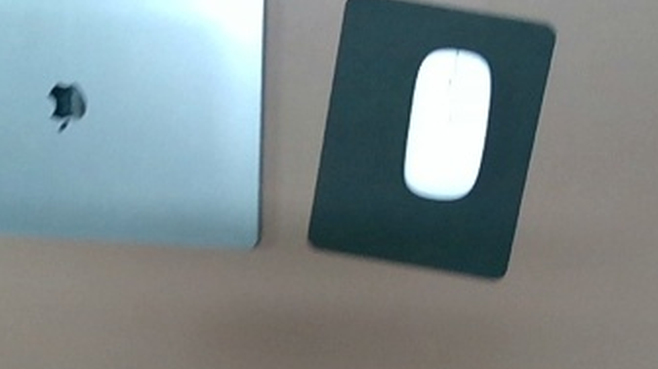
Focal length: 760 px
Prompt: To move the view from the white mouse over to the silver laptop, should the camera pan right or left? Answer in JSON.
Response: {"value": "left"}

Prompt: Reading across the image the way English is read, which one comes earlier, the white mouse or the silver laptop? Answer in JSON.
Response: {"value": "the silver laptop"}

Prompt: With a single light equally far from each, which of the white mouse or the silver laptop would shade a tinier patch of the surface behind it? Answer in JSON.
Response: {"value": "the white mouse"}

Prompt: Lit by the same flash from equal distance, which of the white mouse or the silver laptop would block more of the light? Answer in JSON.
Response: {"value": "the silver laptop"}

